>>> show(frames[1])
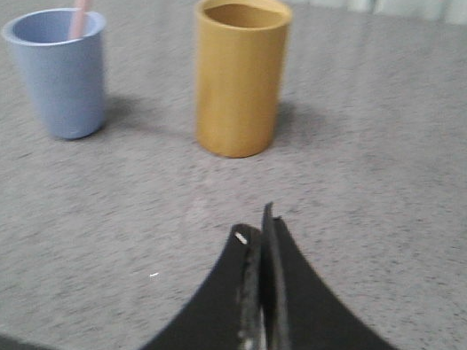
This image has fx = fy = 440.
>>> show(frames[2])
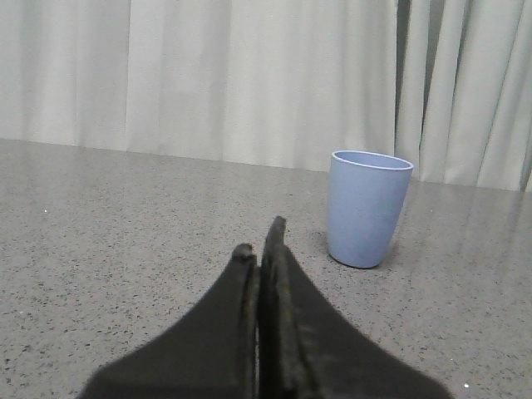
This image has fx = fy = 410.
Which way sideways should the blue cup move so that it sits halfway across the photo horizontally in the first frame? right
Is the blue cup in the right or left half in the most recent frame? right
